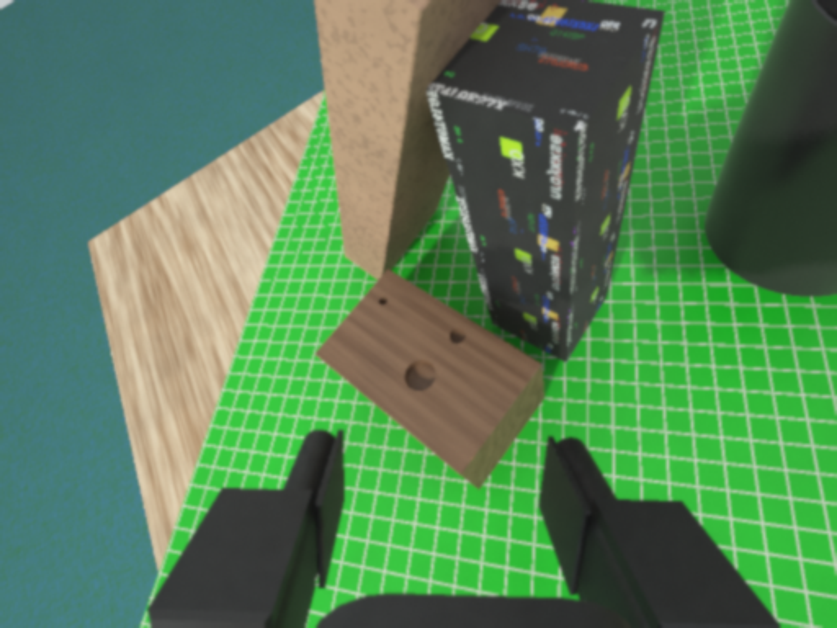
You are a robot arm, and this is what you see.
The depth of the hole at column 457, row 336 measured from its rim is 0.4 cm.
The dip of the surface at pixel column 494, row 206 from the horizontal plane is 90 deg.
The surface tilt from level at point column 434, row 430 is 0 deg.
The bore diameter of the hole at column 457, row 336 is 0.8 cm.
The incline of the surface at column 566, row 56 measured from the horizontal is 0 deg.
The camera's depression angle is 59 deg.
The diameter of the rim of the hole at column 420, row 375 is 1.5 cm.
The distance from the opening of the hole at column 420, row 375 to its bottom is 0.6 cm.
